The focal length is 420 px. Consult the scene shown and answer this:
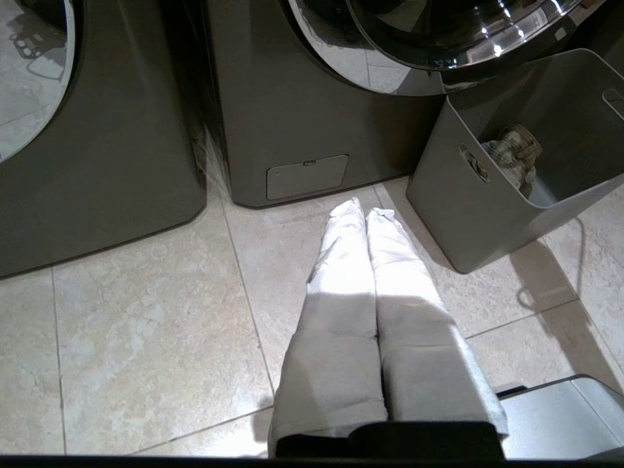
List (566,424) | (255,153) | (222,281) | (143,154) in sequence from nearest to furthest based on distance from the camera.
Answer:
(566,424), (143,154), (255,153), (222,281)

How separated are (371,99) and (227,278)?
42.4 cm

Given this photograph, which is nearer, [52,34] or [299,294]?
[52,34]

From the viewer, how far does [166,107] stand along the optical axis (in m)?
0.603

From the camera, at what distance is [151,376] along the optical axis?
0.731 metres

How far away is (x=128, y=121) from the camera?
58.1 cm

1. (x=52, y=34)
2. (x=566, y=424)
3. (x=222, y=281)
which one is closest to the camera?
(x=52, y=34)

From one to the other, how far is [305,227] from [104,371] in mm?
455

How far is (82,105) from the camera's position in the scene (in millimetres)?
530

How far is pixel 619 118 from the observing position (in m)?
0.787

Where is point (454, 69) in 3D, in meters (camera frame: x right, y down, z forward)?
(0.220, -0.254, 0.649)

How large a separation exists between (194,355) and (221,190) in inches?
13.87

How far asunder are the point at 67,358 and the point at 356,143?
0.637 m

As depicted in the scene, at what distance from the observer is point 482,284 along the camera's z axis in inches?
34.12

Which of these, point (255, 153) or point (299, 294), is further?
point (299, 294)

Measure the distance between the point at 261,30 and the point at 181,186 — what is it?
329 mm

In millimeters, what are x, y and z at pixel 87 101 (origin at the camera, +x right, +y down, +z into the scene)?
(-276, -163, 527)

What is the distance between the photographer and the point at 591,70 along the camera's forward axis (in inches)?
31.50

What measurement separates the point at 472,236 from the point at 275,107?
0.413m

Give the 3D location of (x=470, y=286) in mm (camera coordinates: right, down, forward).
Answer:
(326, 109, 862)

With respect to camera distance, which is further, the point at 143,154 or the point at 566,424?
the point at 143,154

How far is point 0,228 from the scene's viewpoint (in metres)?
0.660

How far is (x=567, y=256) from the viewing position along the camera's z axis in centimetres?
91.9
